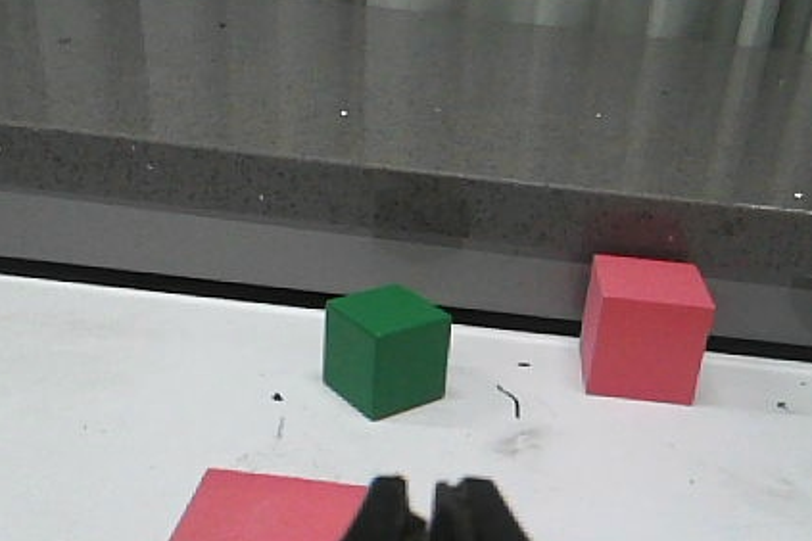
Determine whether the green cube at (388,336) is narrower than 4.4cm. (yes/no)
no

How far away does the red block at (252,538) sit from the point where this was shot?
29.9cm

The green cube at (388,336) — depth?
46.4cm

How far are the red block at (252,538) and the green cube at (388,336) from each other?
18.0cm

